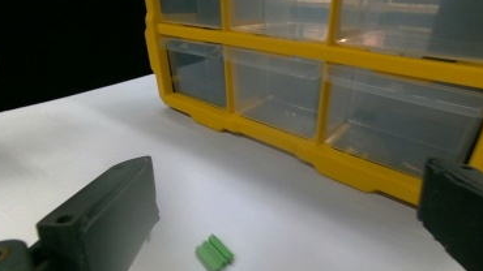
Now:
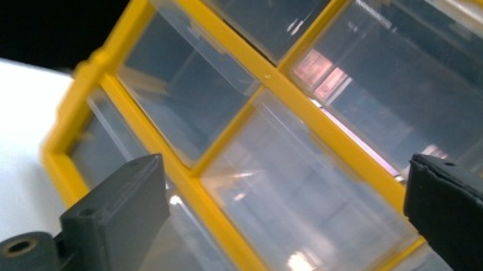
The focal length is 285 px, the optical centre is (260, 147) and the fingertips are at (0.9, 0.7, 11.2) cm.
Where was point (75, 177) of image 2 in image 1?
[194, 102]
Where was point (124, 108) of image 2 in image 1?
[192, 33]
